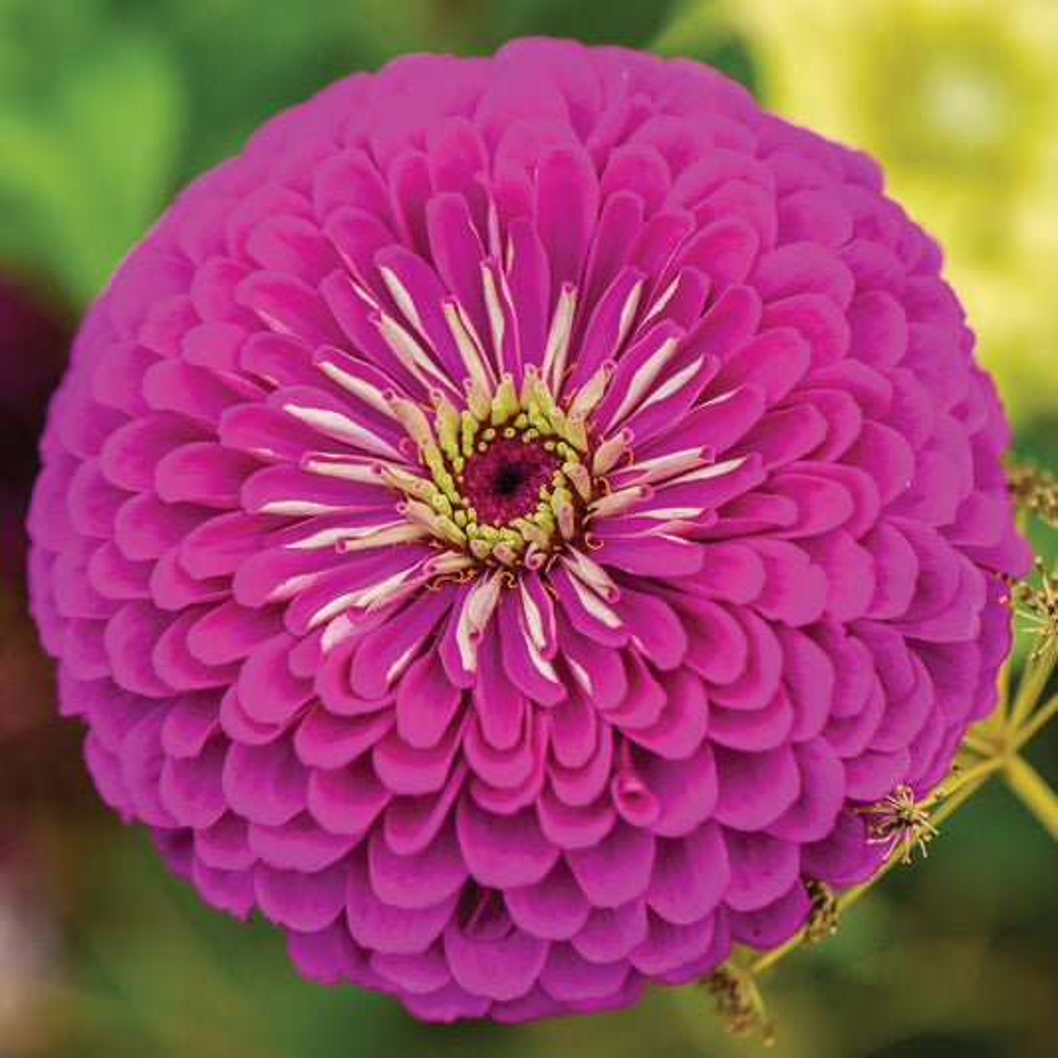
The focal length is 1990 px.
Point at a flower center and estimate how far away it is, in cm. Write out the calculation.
Pixel: (501, 469)
Endpoints: (388, 483), (590, 457)
Span in pixels = sqrt((590 - 388)^2 + (483 - 457)^2) = 204 px
Physical span ≈ 2.4 cm
Distance from the camera = focal length * physical span / span in pixels = 1990 * 2.4 / 204 = 23.4 cm
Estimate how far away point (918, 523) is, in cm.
20.1
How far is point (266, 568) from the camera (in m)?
0.211
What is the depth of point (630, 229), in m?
0.216
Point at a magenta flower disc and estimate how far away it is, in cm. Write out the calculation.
Pixel: (523, 525)
Endpoints: (110, 802), (935, 247)
Span in pixels = sqrt((935 - 110)^2 + (802 - 247)^2) = 994 px
Physical span ≈ 10.5 cm
Distance from the camera = focal length * physical span / span in pixels = 1990 * 10.5 / 994 = 21.0 cm
